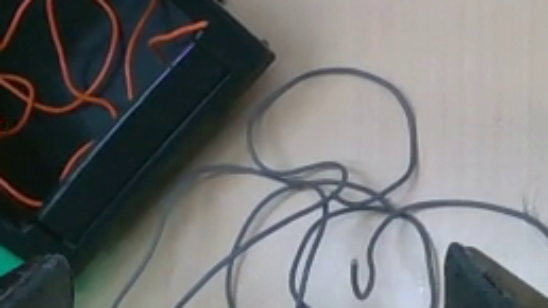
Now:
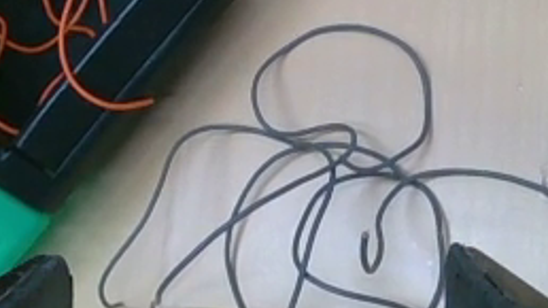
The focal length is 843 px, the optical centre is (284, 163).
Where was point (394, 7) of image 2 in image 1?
[380, 51]
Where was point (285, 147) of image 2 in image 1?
[280, 186]
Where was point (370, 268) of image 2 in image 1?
[362, 295]
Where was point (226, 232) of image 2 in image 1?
[226, 267]
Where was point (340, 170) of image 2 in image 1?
[333, 206]
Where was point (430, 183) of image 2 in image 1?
[418, 215]
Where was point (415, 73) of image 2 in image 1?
[400, 111]
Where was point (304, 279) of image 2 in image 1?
out of view
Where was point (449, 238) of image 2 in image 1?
[438, 266]
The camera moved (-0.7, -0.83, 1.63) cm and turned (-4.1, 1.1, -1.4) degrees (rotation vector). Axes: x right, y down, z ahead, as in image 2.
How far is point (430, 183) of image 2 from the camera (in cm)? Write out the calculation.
In image 1: (418, 215)
Lens distortion: small
Without the rotation = (418, 215) rotated by (4.1, -1.1, 1.4) degrees = (401, 158)
Disparity in x = 401 - 430 = -29 px
Pixels from centre = 401 - 284 = 117 px
Depth = (focal length × move right - pixels from centre × move ahead) / disparity = (843 × (-0.7) - 117 × 1.63) / (-29) = (-590.1 - 190.71) / (-29) = -780.81 / (-29) = 26.9 cm
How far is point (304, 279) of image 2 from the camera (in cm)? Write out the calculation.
In image 1: out of view, so can't triangulate
Estimated depth ≈ 28.9 cm
